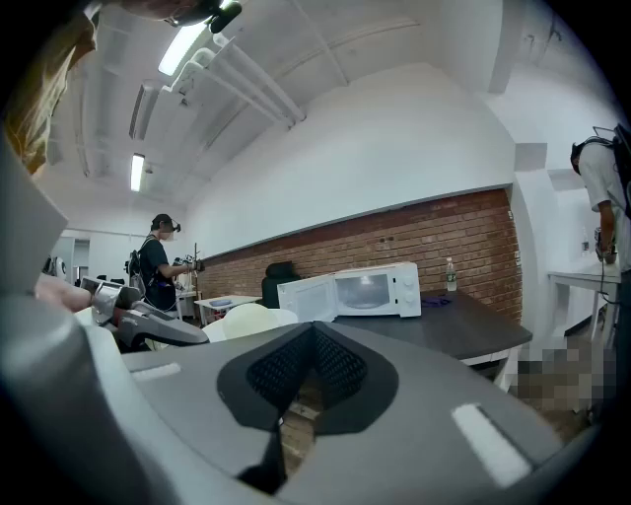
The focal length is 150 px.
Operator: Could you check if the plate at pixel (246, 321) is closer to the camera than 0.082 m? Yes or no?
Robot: no
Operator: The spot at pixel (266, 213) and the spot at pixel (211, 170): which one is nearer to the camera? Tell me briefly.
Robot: The spot at pixel (266, 213).
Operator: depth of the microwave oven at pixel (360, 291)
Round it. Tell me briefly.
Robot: Estimated at 0.8 m.
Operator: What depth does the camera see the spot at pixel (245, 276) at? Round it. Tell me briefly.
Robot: Somewhere near 2.0 m.
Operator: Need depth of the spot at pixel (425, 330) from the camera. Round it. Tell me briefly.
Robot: Approximately 0.5 m.
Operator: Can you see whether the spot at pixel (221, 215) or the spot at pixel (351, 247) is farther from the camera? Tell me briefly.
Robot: I think the spot at pixel (221, 215).
